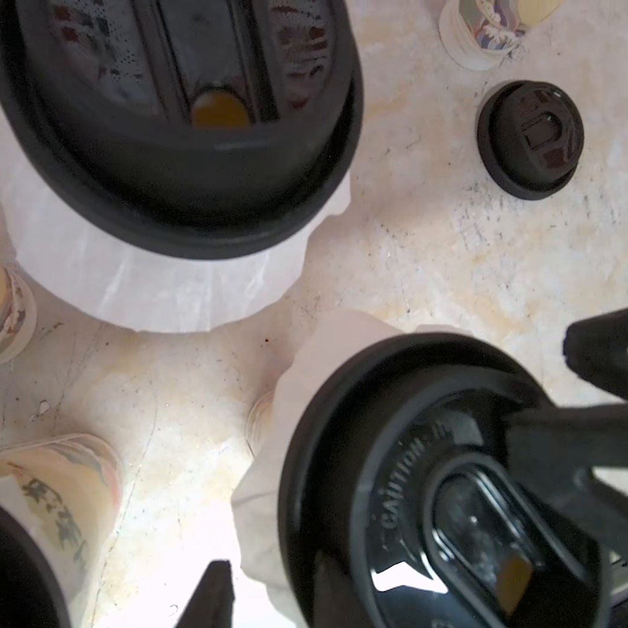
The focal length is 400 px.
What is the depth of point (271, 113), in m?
0.09
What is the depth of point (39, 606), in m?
0.09
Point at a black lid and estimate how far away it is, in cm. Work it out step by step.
Location: (532, 137)
Opposite edges: (477, 140), (583, 140)
Apparent size = 583 - 477 = 106 px
Physical size ≈ 8.6 cm
Depth = focal length · physical size / apparent size = 400 · 8.6 / 106 = 32.5 cm
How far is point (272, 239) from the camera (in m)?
0.10
